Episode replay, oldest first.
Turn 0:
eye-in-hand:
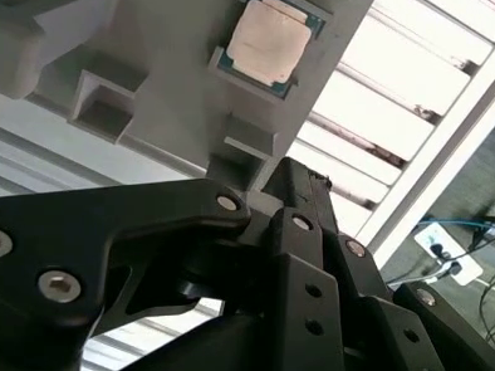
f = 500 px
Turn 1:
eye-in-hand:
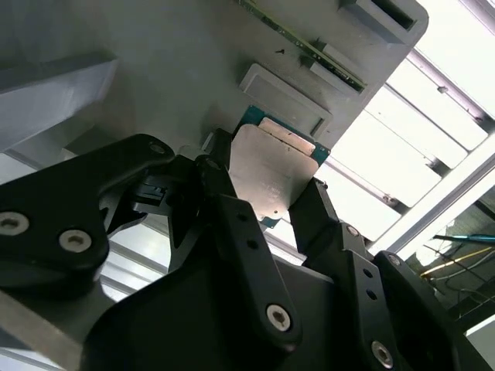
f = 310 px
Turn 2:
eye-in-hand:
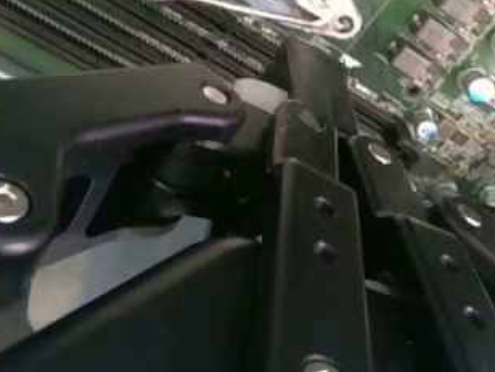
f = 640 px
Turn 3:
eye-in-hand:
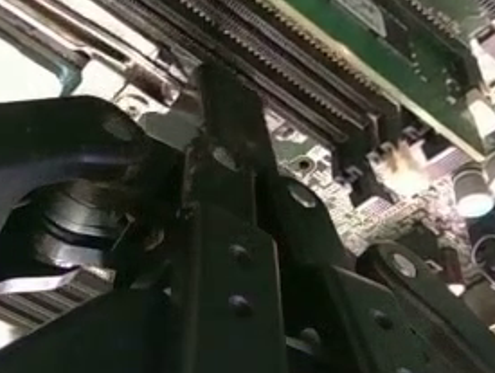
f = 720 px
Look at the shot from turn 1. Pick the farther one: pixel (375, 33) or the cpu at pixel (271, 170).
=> pixel (375, 33)
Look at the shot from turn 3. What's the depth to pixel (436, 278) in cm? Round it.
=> about 13 cm
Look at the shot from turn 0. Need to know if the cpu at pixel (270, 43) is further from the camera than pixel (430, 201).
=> no
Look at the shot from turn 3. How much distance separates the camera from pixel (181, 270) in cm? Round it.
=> about 9 cm
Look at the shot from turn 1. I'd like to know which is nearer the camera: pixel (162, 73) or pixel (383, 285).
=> pixel (383, 285)
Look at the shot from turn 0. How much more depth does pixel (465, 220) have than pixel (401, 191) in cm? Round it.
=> about 89 cm
